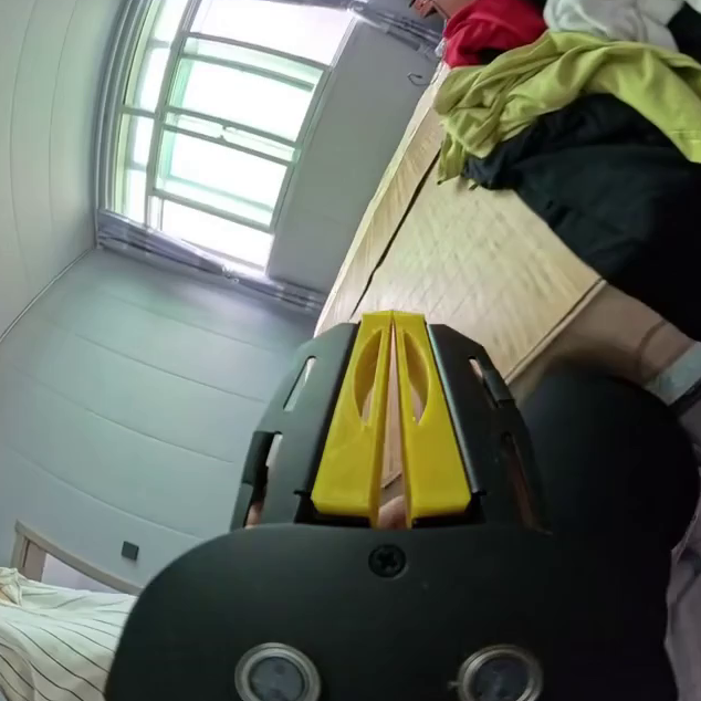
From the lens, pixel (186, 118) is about 2.128 m away.
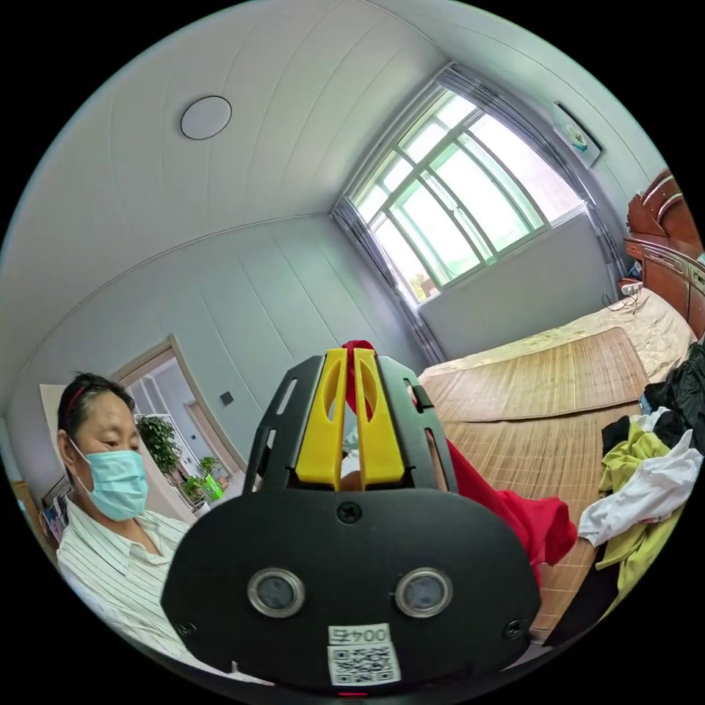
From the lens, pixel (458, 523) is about 0.040 m away.
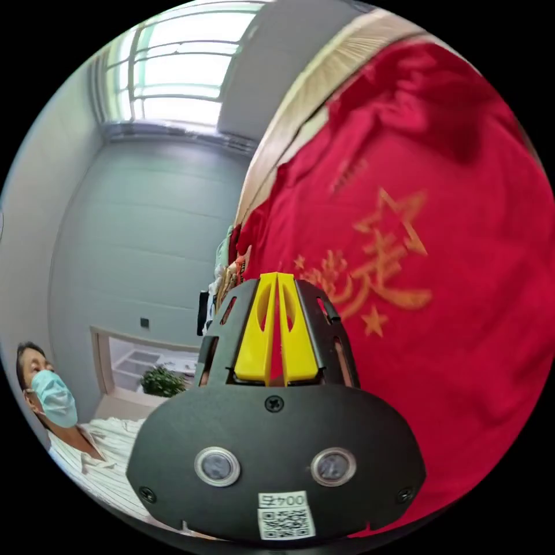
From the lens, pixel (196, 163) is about 1.743 m away.
